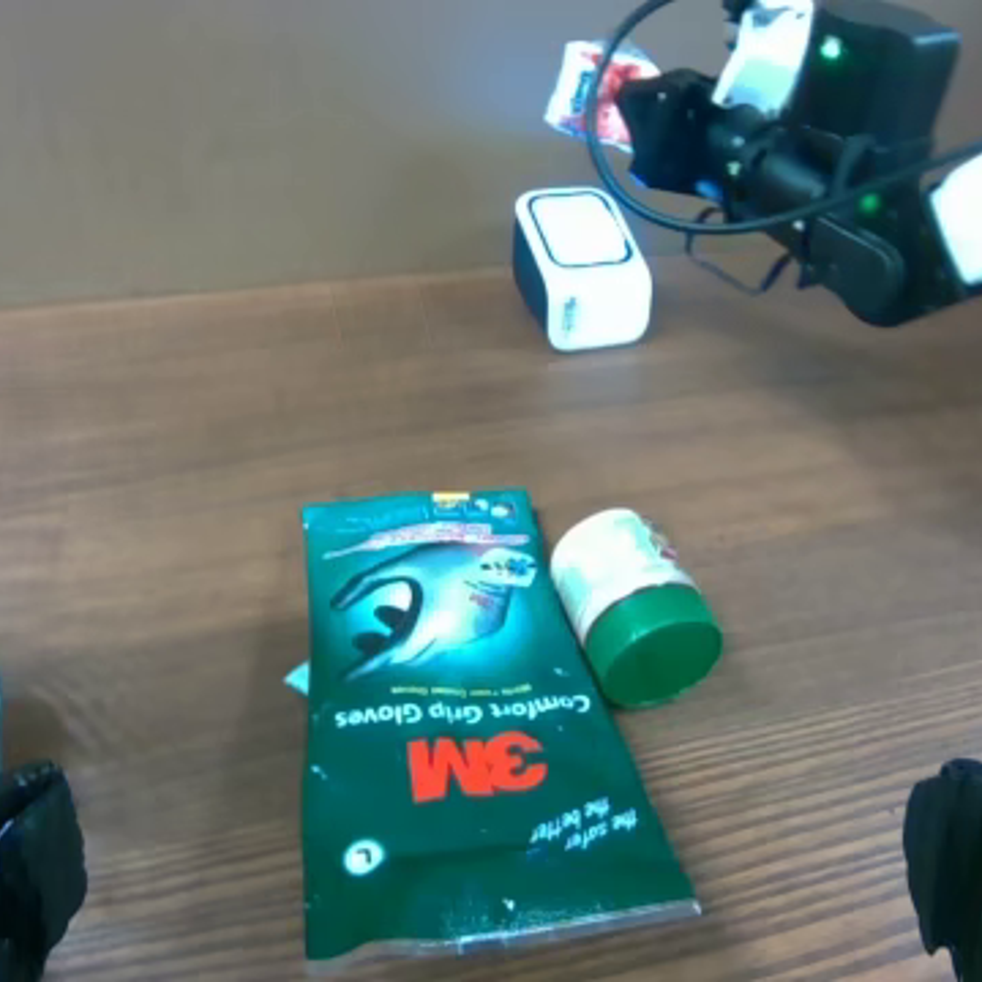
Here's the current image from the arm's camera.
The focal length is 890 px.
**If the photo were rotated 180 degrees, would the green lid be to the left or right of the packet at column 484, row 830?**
Left

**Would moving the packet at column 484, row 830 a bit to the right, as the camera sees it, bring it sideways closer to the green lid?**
Yes

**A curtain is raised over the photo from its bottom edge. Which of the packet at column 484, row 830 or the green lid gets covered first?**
The packet

